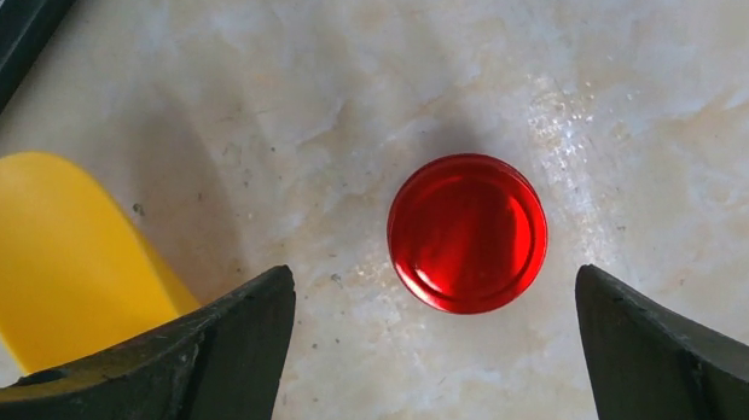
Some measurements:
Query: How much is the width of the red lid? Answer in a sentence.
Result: The span of the red lid from edge to edge is 6.2 centimeters.
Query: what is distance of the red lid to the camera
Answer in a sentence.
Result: Seen from the camera, the red lid lies at a depth of 20.3 centimeters.
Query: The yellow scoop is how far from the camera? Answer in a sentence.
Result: The yellow scoop appears at a camera distance of 17.3 centimeters.
